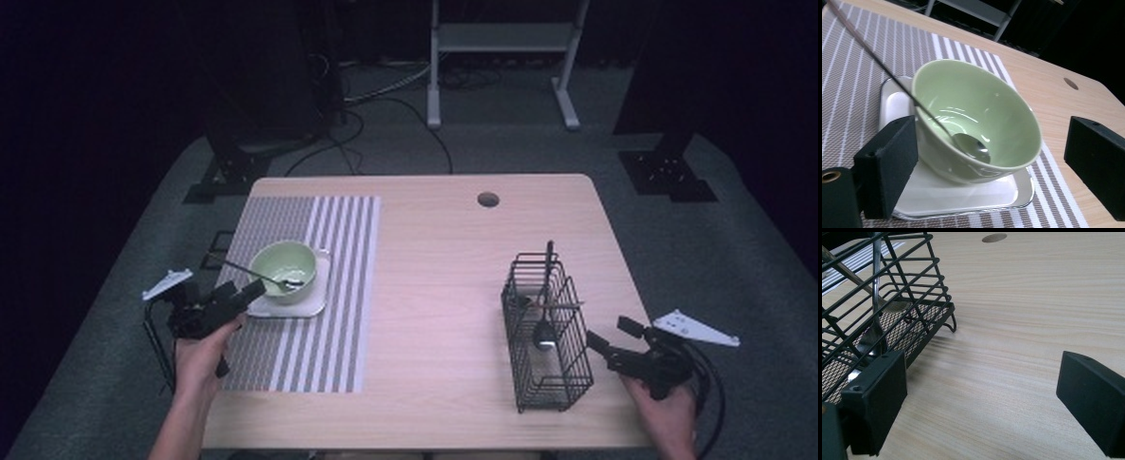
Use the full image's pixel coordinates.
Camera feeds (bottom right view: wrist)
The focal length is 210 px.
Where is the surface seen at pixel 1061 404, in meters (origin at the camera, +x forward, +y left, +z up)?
(0.144, -0.060, -0.040)

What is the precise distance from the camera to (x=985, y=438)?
0.136 m

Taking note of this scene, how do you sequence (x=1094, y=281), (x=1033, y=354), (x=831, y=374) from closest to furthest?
(x=1033, y=354)
(x=831, y=374)
(x=1094, y=281)

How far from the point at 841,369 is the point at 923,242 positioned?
153mm

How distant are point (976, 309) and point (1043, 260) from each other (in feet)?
0.429

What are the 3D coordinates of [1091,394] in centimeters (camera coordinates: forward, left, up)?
(7.7, -4.3, -1.8)

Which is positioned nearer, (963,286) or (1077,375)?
(1077,375)

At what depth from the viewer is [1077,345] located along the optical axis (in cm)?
17.7

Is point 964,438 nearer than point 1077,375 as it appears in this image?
No

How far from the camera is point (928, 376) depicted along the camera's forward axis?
0.181 meters

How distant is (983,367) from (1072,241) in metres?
0.263

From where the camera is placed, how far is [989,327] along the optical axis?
213 millimetres

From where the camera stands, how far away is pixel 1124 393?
0.209 ft

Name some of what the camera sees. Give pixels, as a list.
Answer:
- black wire basket (832, 317)

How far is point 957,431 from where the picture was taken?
0.142 m

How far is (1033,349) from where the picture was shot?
0.183 metres

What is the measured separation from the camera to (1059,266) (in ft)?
0.891

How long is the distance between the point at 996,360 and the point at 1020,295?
0.102 meters
